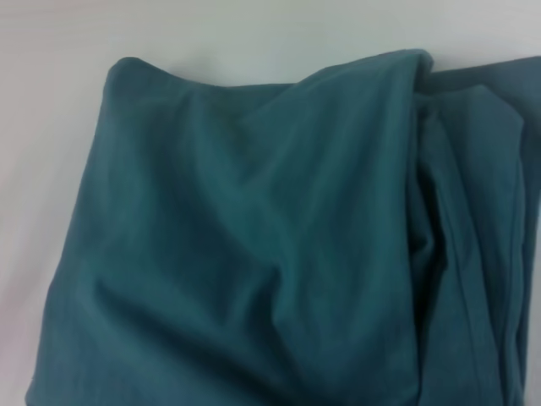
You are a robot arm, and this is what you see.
Tell me the distance from the camera to point (256, 140). Give it in meters. About 0.278 metres
Report the depth value at point (197, 24). Give it in meters. About 0.390 metres
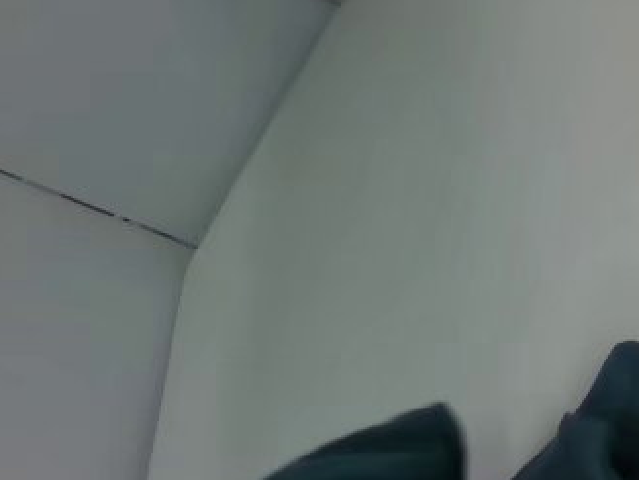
Tell me the distance from the camera to point (196, 398). Give it in meters. About 1.070 metres
Report the depth value at point (528, 138). Give it in meters. About 0.598 metres
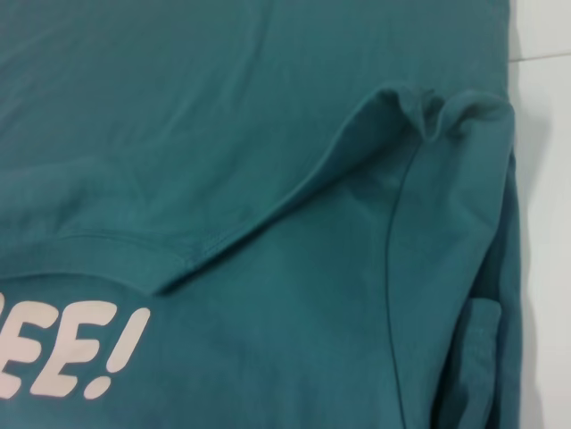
Tell me the distance from the camera to point (397, 402). Give it in meters. About 0.208 metres
Report the depth value at point (259, 406). Give it in meters. About 0.236 metres
